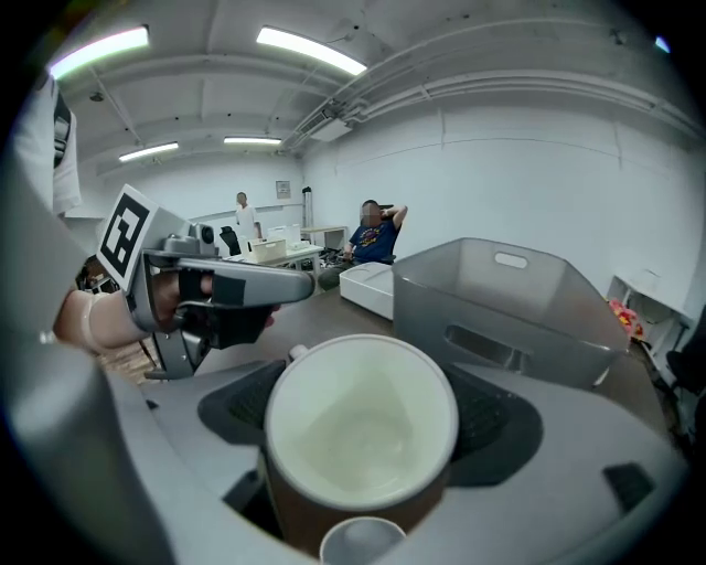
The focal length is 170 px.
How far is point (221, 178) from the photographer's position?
2988mm

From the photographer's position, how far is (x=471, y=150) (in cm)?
163.7

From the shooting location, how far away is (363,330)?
0.430 m

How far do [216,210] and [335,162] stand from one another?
3.191m

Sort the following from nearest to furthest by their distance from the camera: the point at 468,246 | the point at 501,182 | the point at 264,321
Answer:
1. the point at 264,321
2. the point at 468,246
3. the point at 501,182

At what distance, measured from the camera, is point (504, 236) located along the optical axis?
1740 mm

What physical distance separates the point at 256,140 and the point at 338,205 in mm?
2306

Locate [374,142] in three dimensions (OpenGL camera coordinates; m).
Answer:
(0.233, 2.620, -2.585)

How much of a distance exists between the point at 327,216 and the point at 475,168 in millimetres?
3547

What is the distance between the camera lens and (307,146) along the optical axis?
379.6cm

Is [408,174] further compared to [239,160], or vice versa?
[239,160]

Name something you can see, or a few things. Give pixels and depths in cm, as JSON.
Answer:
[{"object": "mug", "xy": [359, 436], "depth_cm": 6.6}, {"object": "basket", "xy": [502, 304], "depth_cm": 33.2}]

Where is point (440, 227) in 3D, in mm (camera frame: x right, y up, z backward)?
(1210, 835, -2354)

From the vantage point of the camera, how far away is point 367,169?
2894mm

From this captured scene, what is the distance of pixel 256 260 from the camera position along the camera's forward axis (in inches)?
43.07

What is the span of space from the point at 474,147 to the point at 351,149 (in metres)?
2.461

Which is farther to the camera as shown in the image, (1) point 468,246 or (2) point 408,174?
(2) point 408,174

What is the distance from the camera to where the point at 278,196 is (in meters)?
4.199
